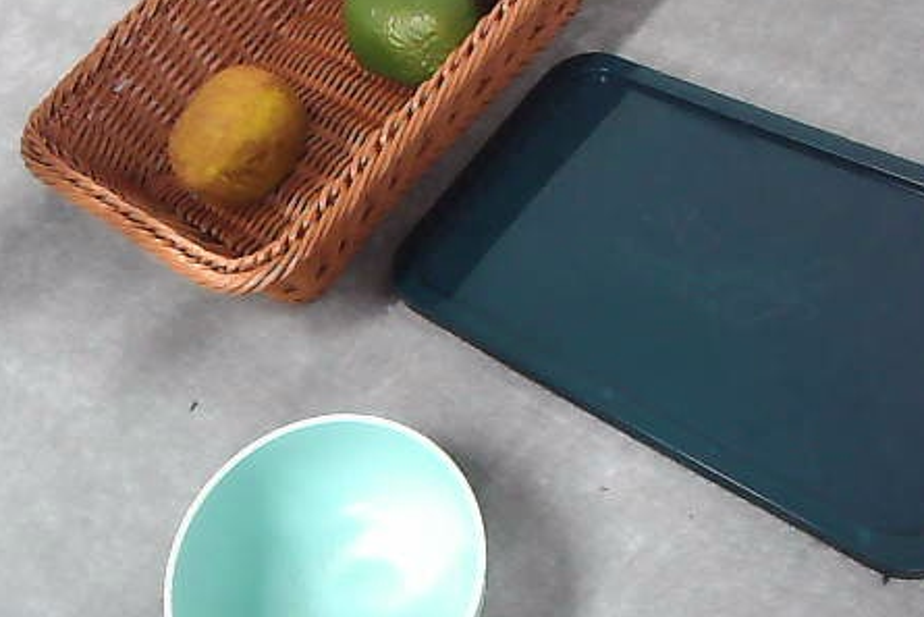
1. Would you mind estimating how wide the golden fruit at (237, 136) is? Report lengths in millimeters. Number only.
58
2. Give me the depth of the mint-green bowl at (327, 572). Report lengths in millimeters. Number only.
388
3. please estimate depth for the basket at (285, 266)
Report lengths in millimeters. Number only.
390
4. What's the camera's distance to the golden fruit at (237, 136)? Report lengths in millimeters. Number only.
446
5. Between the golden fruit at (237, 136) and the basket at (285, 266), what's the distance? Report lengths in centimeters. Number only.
9.6
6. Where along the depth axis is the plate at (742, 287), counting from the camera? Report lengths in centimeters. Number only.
39.2
